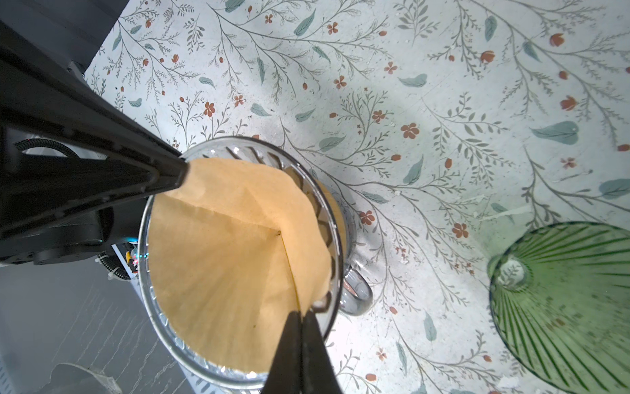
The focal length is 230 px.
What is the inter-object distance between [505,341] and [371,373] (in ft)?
0.465

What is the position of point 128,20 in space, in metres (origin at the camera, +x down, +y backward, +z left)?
(-0.265, -0.344, 0.300)

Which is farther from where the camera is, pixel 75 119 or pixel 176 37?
pixel 176 37

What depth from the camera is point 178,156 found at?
113mm

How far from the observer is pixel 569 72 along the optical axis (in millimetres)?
214

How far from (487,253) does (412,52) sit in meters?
0.203

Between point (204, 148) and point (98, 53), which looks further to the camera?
point (98, 53)

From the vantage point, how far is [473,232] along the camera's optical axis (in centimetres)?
22.7

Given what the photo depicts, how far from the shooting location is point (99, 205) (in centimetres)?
9.4

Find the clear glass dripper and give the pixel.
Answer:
[158, 312]

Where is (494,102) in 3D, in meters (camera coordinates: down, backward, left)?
(-0.084, -0.226, -0.171)

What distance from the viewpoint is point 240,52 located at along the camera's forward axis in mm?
294

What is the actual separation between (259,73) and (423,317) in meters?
0.322

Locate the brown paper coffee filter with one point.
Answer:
(228,252)

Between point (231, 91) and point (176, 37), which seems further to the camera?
point (176, 37)

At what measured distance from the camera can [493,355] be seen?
0.725ft

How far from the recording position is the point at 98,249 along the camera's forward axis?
234mm

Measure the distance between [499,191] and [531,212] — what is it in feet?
0.098

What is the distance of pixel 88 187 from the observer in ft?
0.300
